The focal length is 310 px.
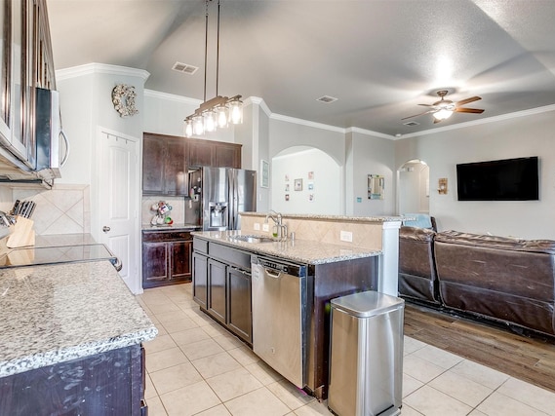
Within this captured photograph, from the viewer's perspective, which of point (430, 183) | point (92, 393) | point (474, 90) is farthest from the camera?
point (430, 183)

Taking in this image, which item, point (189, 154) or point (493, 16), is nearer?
point (493, 16)

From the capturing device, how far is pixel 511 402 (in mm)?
1944

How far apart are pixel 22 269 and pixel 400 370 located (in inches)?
85.2

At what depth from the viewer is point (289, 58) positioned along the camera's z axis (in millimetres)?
3823

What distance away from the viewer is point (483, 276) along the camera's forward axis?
3.06m

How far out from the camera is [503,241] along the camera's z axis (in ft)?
9.64

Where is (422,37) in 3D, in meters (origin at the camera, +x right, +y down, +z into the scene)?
(1.54, -1.80, 3.22)

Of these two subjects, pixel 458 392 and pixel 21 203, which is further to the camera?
pixel 21 203

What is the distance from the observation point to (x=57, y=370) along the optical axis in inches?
27.3

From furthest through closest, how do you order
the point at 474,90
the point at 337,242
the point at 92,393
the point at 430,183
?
the point at 430,183 → the point at 474,90 → the point at 337,242 → the point at 92,393

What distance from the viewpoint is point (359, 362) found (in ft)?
5.55

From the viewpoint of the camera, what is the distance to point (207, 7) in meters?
2.85

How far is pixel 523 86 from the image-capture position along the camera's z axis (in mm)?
4404

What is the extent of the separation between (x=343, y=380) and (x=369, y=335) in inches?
13.3

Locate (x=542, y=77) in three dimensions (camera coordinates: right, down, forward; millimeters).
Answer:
(3579, -1763, 4095)

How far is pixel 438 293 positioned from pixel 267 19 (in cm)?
348

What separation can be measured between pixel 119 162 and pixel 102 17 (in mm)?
1798

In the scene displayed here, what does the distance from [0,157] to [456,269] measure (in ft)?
12.1

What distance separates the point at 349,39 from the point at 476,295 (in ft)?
9.94

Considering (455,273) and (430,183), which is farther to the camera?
(430,183)

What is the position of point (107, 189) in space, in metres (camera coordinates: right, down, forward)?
(-2.11, -0.23, 3.82)

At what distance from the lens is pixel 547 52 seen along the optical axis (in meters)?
3.40
